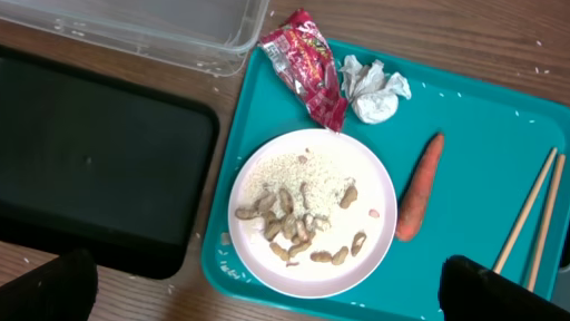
Question: please estimate depth for the teal tray near (502, 125)
a) 20 cm
b) 43 cm
Answer: b)

Question: Check whether the width of the red wrapper near (296, 49) is under 4 cm.
a) Yes
b) No
Answer: b)

Question: Let's figure out how wide the plate near (298, 281) is.
a) 19 cm
b) 81 cm
c) 39 cm
d) 9 cm
Answer: a)

Question: How far from the black tray near (64, 145) is the teal tray near (502, 125)?
a) 93 cm
b) 51 cm
Answer: b)

